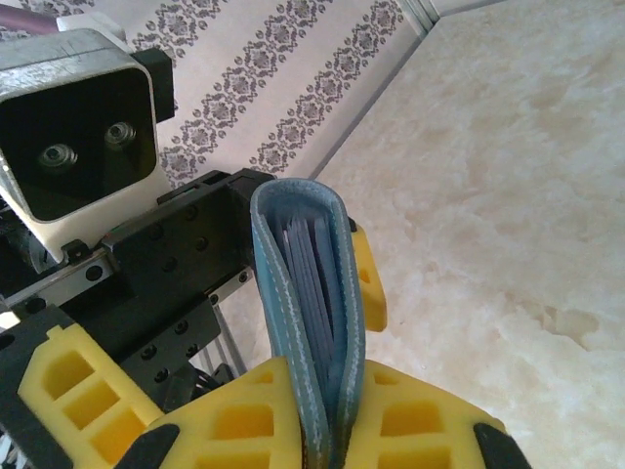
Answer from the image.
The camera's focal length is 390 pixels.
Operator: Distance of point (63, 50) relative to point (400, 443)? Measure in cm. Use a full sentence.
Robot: The distance separating point (400, 443) and point (63, 50) is roughly 12.3 cm.
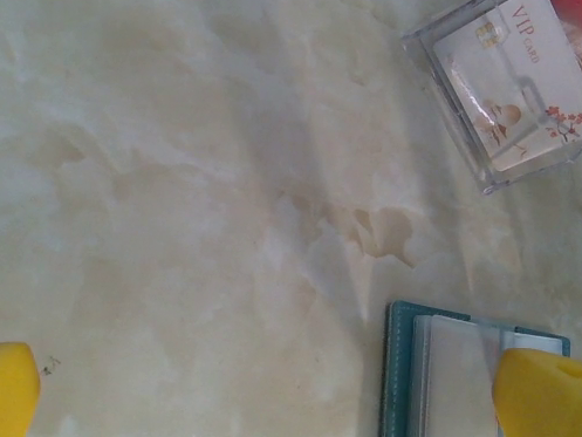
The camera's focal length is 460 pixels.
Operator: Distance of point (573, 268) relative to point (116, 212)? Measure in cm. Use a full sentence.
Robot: The distance separating point (116, 212) and point (573, 268) is roughly 32.2 cm.
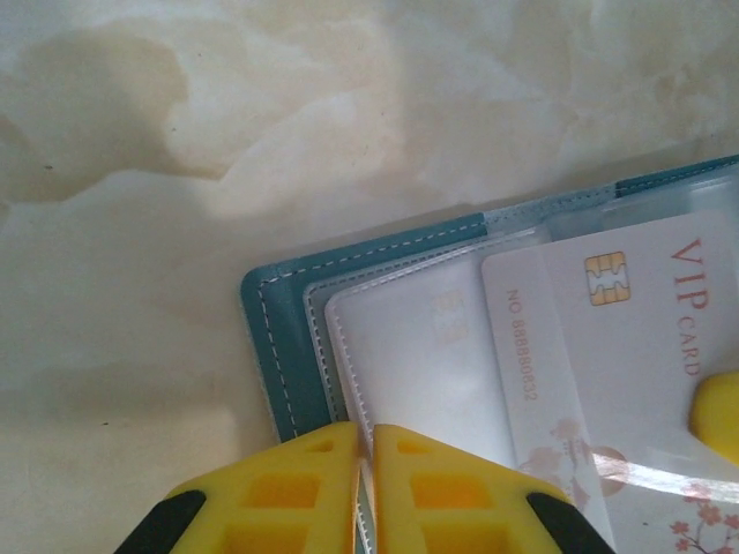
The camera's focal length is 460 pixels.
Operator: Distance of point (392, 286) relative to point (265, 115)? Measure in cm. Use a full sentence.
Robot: The distance separating point (265, 115) and point (392, 286) is roughly 4.3 cm.
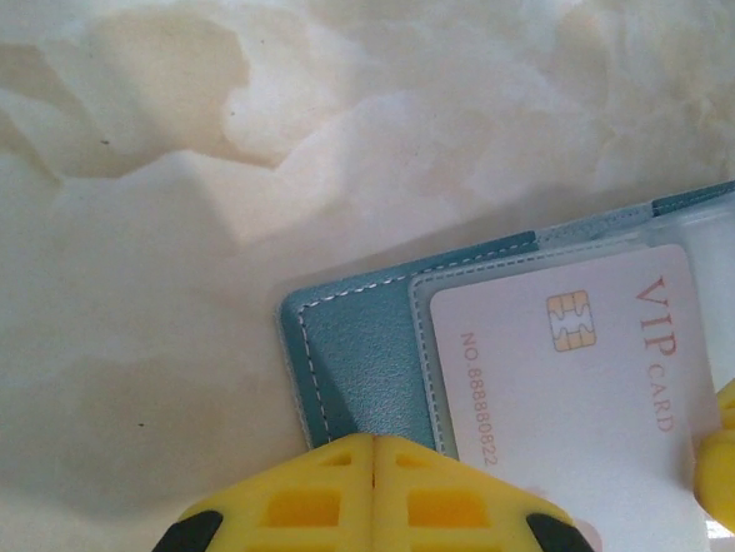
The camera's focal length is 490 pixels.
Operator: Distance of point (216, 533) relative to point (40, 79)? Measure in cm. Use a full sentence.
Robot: The distance separating point (40, 79) and point (216, 533) is roughly 7.0 cm.
